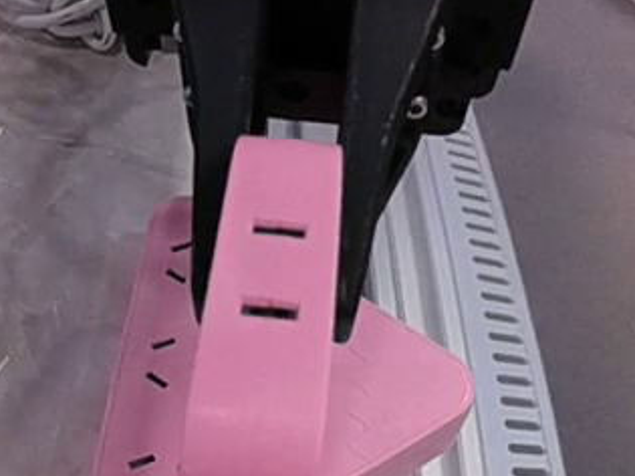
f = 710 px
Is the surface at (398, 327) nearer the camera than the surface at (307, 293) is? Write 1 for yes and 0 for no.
0
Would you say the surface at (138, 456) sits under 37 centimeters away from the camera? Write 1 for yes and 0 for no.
1
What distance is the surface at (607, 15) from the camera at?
That's 62.7 centimeters.
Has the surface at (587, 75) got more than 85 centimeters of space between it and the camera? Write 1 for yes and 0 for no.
0
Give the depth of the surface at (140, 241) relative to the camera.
It's about 28.6 centimeters away.
